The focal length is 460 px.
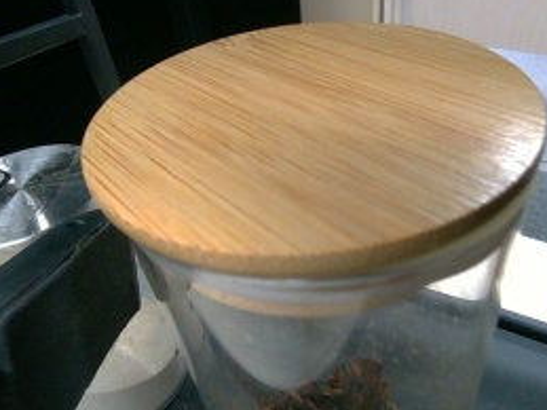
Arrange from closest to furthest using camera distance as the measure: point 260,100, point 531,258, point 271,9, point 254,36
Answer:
point 260,100, point 254,36, point 531,258, point 271,9

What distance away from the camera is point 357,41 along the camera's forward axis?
0.286ft

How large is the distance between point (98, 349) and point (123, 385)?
11.1 centimetres

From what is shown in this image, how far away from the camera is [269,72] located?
0.080m

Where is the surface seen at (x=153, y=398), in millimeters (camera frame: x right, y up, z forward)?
(-49, -79, 194)

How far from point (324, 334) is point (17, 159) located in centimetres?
14.5

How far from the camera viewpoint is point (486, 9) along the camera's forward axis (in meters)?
1.224

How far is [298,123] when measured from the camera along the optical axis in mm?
66

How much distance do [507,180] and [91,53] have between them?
248mm

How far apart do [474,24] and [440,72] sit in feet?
4.627

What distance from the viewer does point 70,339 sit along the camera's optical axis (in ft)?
0.240

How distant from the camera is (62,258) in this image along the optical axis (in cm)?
7.3

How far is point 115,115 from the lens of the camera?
74 millimetres

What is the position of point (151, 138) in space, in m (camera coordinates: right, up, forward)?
(-0.017, 0.010, 0.067)

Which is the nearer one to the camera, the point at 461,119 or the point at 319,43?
the point at 461,119

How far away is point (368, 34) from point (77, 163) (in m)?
0.112

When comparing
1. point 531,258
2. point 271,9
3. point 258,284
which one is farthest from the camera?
point 271,9

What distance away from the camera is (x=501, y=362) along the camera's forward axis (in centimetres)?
19.6

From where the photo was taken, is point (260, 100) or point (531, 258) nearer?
point (260, 100)

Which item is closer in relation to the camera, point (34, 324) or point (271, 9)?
point (34, 324)

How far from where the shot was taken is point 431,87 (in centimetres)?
6.9

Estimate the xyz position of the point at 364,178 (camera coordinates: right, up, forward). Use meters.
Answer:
(0.011, 0.003, 0.054)
